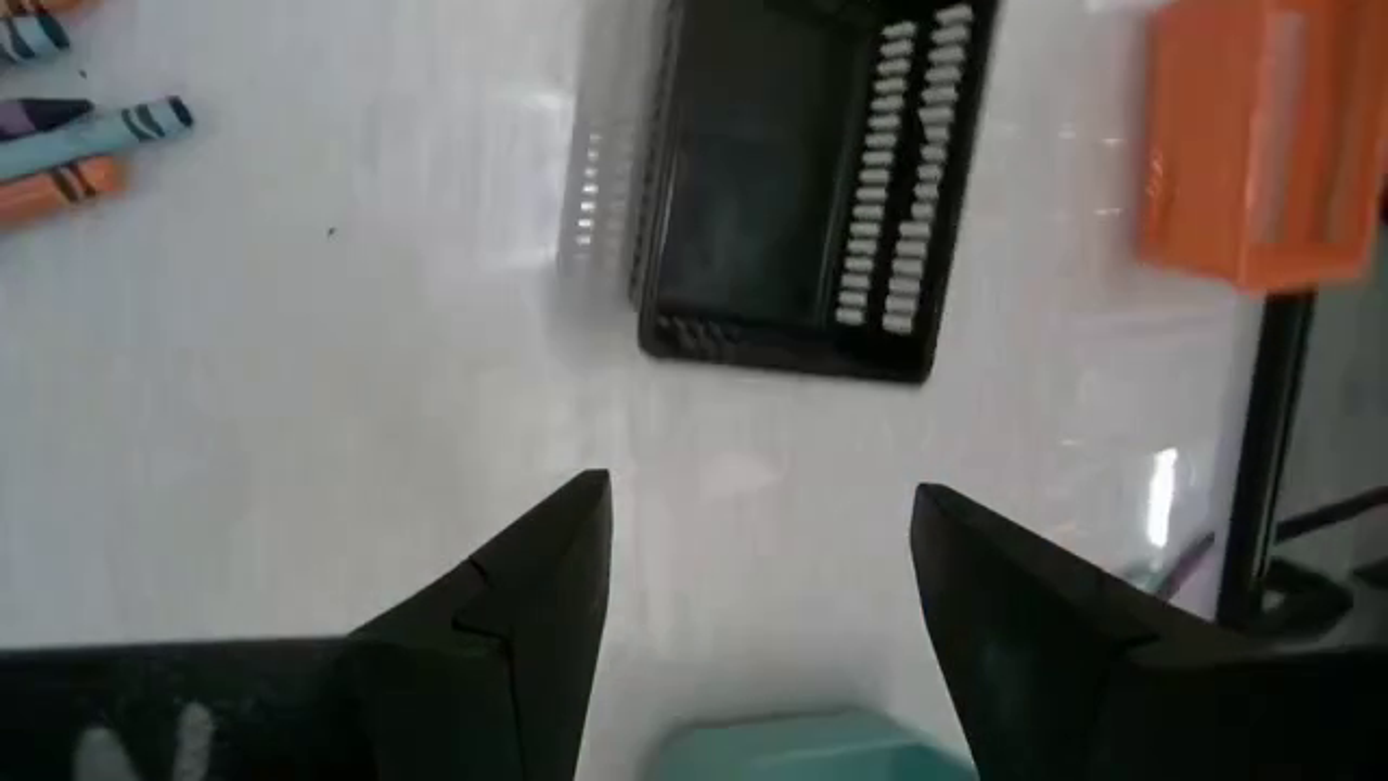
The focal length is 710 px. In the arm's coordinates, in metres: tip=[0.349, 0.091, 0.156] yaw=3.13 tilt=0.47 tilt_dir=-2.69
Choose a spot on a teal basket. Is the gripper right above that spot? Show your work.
Teal basket: pixel (840, 747)
Spot straight below the gripper: (543, 384)
Offset right in the image ≈ 0.112 m
Offset up in the image ≈ -0.155 m
Image right, in the arm's axes = (cos(yaw), sin(yaw)) = (cos(3.13), sin(3.13)) = (-1.000, 0.012)
Image up, in the arm's axes = (-sin(yaw), cos(yaw)) = (-0.012, -1.000)
Move = offset right × image right + offset up × image up = 0.112 × (-1.000, 0.012) + (-0.155) × (-0.012, -1.000) = (-0.110, 0.156) m
Target = tip + move = (0.349, 0.091) + (-0.110, 0.156) = (0.239, 0.247) m
Distance to move = √((-0.110)² + 0.156²) = 0.191 m
Lined up (within 0.02 m)? 0.191 ≥ 0.02, so no
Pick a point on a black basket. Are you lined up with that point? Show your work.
Black basket: pixel (788, 174)
Spot straight below the gripper: (543, 384)
Offset right in the image ≈ 0.096 m
Offset up in the image ≈ 0.077 m
Image right, in the arm's axes = (cos(yaw), sin(yaw)) = (cos(3.13), sin(3.13)) = (-1.000, 0.012)
Image up, in the arm's axes = (-sin(yaw), cos(yaw)) = (-0.012, -1.000)
Move = offset right × image right + offset up × image up = 0.096 × (-1.000, 0.012) + 0.077 × (-0.012, -1.000) = (-0.097, -0.076) m
Target = tip + move = (0.349, 0.091) + (-0.097, -0.076) = (0.252, 0.015) m
Distance to move = √((-0.097)² + (-0.076)²) = 0.123 m
Lined up (within 0.02 m)? 0.123 ≥ 0.02, so no
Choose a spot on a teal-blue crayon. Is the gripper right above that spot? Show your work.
Teal-blue crayon: pixel (157, 120)
Spot straight below the gripper: (543, 384)
Offset right in the image ≈ -0.104 m
Offset up in the image ≈ 0.078 m
Image right, in the arm's axes = (cos(yaw), sin(yaw)) = (cos(3.13), sin(3.13)) = (-1.000, 0.012)
Image up, in the arm's axes = (-sin(yaw), cos(yaw)) = (-0.012, -1.000)
Move = offset right × image right + offset up × image up = -0.104 × (-1.000, 0.012) + 0.078 × (-0.012, -1.000) = (0.103, -0.079) m
Target = tip + move = (0.349, 0.091) + (0.103, -0.079) = (0.452, 0.012) m
Distance to move = √(0.103² + (-0.079)²) = 0.130 m
Lined up (within 0.02 m)? 0.130 ≥ 0.02, so no
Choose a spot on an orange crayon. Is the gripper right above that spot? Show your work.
Orange crayon: pixel (46, 194)
Spot straight below the gripper: (543, 384)
Offset right in the image ≈ -0.129 m
Offset up in the image ≈ 0.058 m
Image right, in the arm's axes = (cos(yaw), sin(yaw)) = (cos(3.13), sin(3.13)) = (-1.000, 0.012)
Image up, in the arm's axes = (-sin(yaw), cos(yaw)) = (-0.012, -1.000)
Move = offset right × image right + offset up × image up = -0.129 × (-1.000, 0.012) + 0.058 × (-0.012, -1.000) = (0.128, -0.060) m
Target = tip + move = (0.349, 0.091) + (0.128, -0.060) = (0.477, 0.031) m
Distance to move = √(0.128² + (-0.060)²) = 0.141 m
Lined up (within 0.02 m)? 0.141 ≥ 0.02, so no
